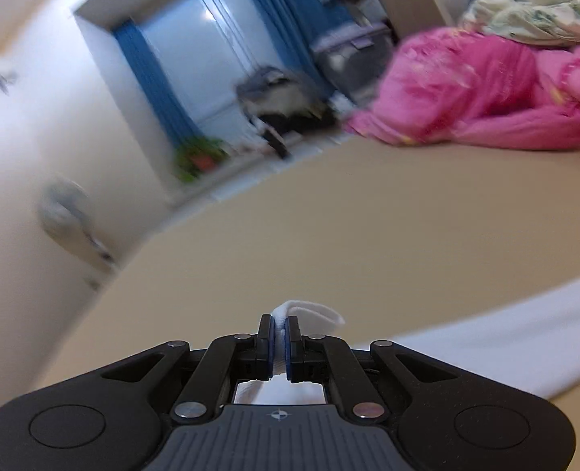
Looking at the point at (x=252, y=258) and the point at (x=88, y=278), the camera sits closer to the point at (x=252, y=258).
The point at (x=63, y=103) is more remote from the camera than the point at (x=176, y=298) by eighty-nine centimetres.
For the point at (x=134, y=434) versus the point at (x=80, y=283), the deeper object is the point at (x=80, y=283).
